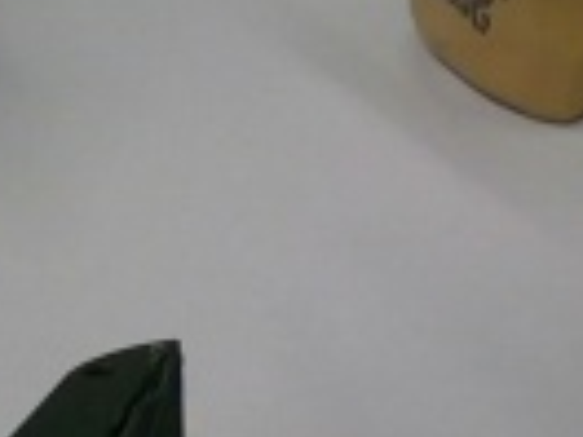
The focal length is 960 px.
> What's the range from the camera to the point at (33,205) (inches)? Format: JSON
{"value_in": 11.3}
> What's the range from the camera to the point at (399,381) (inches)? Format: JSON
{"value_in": 8.4}
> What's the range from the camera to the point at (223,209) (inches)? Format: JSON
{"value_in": 10.6}
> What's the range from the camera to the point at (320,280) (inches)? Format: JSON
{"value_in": 9.5}
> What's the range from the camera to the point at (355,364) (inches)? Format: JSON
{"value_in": 8.6}
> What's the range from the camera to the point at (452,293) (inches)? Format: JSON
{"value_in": 9.0}
